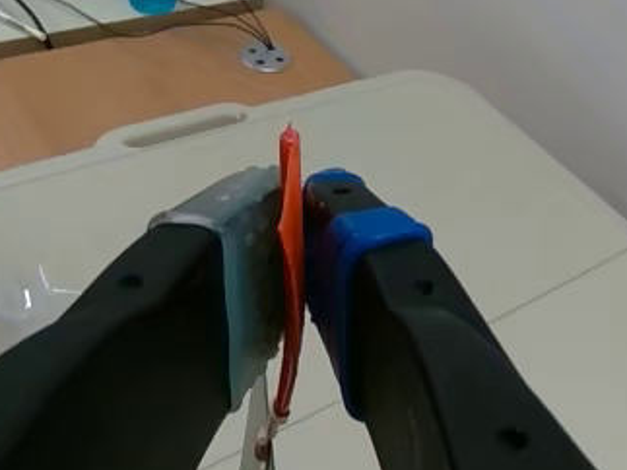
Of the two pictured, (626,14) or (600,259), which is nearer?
(600,259)

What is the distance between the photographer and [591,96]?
0.75m

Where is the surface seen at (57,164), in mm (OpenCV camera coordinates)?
(-186, -52, 567)

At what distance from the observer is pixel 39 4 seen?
3.556ft

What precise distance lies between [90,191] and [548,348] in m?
0.34

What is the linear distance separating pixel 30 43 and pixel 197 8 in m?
0.24

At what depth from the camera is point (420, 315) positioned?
8.4cm

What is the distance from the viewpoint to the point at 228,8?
1161 millimetres

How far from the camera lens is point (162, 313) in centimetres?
8.9

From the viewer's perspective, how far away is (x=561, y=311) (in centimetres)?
53.3

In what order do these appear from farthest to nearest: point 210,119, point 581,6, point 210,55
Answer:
point 210,55 → point 581,6 → point 210,119

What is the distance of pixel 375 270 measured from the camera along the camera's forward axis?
0.312 feet

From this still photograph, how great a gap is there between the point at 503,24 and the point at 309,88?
0.32 m

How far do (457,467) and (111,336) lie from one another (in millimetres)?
39

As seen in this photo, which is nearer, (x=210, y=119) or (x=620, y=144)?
(x=210, y=119)

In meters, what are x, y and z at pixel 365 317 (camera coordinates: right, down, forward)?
(0.007, 0.010, 0.098)

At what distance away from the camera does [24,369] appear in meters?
0.07

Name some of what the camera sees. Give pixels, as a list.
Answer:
- orange handle (290, 303)
